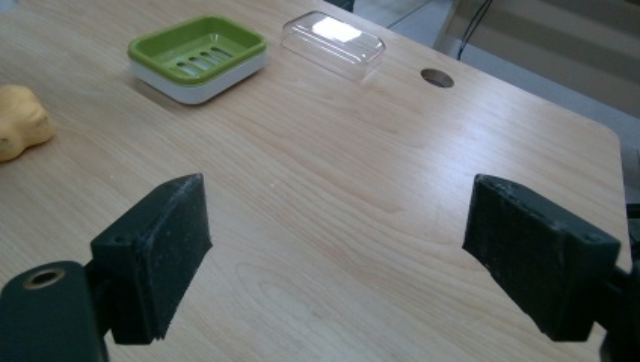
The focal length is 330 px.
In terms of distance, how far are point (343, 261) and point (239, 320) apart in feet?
0.280

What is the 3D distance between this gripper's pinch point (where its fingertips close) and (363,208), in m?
0.178

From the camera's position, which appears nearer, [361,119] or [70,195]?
[70,195]

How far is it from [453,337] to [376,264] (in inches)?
2.80

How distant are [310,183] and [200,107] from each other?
0.142 meters

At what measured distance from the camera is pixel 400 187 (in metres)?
0.311

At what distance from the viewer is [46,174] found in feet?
0.822

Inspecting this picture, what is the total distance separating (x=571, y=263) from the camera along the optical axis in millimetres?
66

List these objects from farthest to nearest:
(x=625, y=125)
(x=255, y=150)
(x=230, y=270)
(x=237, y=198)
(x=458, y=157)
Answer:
(x=625, y=125)
(x=458, y=157)
(x=255, y=150)
(x=237, y=198)
(x=230, y=270)

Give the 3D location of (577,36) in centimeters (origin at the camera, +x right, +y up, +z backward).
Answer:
(104.0, 58.0, -131.4)

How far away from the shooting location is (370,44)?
421 millimetres

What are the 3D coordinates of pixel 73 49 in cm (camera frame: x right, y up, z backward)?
(-27.6, 14.7, -36.4)

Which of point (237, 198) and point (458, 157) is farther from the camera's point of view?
point (458, 157)

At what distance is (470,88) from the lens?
457 millimetres

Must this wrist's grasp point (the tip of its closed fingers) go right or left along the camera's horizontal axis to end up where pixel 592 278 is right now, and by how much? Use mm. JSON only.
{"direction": "right", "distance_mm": 46}

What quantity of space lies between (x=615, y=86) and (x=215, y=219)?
1749mm

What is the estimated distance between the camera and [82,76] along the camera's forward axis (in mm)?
335

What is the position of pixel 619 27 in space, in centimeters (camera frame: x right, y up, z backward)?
(114.5, 58.3, -124.8)

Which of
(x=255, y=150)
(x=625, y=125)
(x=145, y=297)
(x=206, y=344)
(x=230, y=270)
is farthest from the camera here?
(x=625, y=125)

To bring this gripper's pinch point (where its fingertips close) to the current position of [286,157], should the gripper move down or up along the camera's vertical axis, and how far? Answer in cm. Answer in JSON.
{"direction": "up", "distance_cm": 2.8}

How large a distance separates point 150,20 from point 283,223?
0.363 meters

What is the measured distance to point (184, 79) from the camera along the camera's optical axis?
0.303m

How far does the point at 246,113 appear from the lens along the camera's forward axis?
0.340 m

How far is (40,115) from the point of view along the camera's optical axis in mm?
255

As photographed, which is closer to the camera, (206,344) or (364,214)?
(206,344)

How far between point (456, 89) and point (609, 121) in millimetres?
1424

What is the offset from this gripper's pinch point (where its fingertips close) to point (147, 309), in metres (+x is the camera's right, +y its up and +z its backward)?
(-0.043, -0.019, 0.047)
